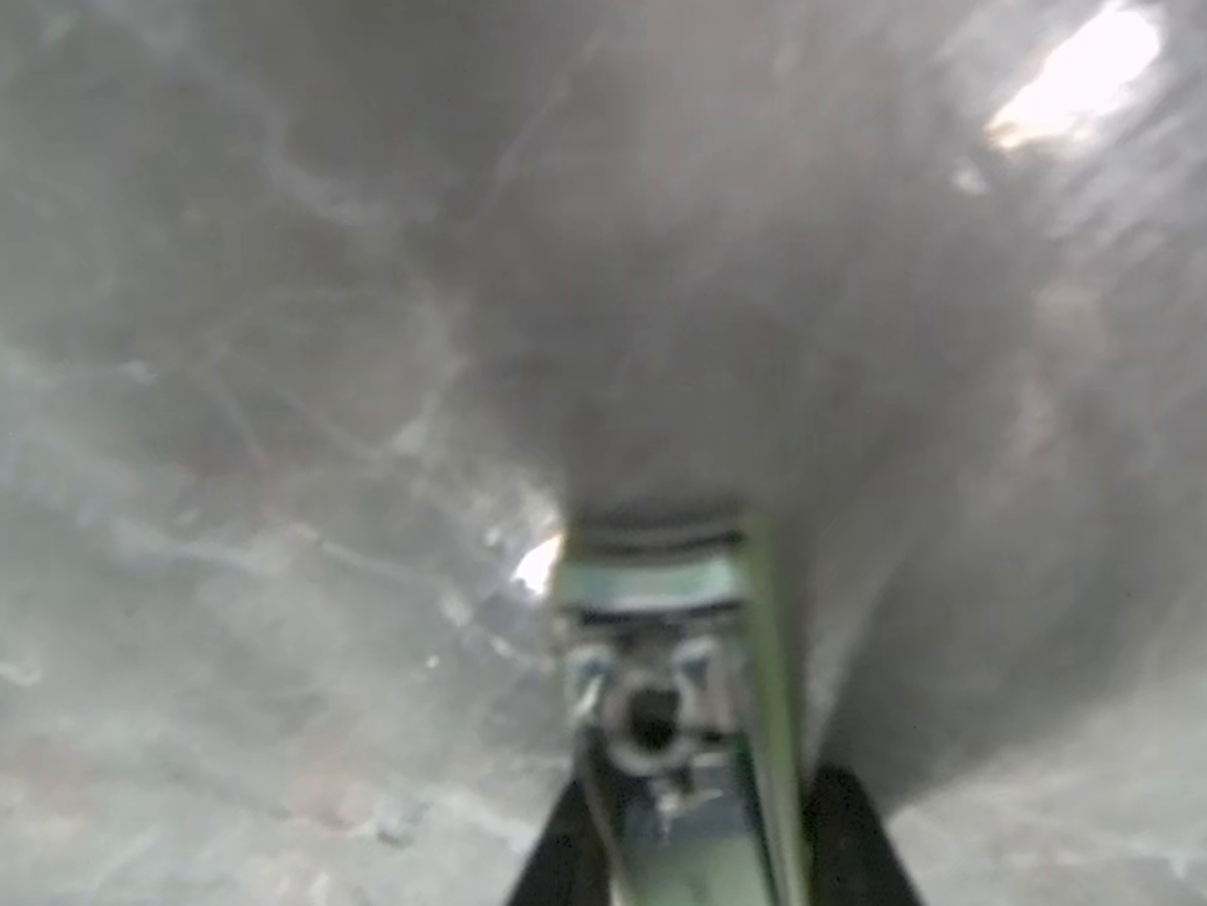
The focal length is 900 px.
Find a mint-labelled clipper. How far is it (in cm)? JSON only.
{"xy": [669, 612], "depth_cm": 7.5}
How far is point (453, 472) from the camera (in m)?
0.08
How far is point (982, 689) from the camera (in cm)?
8.4
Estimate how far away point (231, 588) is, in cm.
8.4
